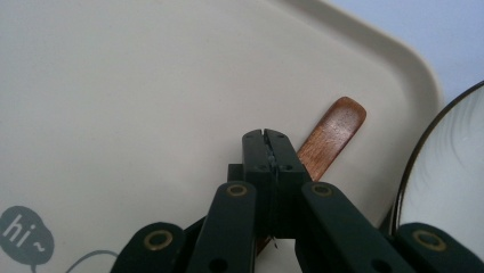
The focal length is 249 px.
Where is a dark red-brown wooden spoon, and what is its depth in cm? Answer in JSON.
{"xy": [332, 137], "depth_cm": 11.3}
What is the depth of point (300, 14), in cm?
14.1
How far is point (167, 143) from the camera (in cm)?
12.3
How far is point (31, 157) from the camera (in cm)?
12.3
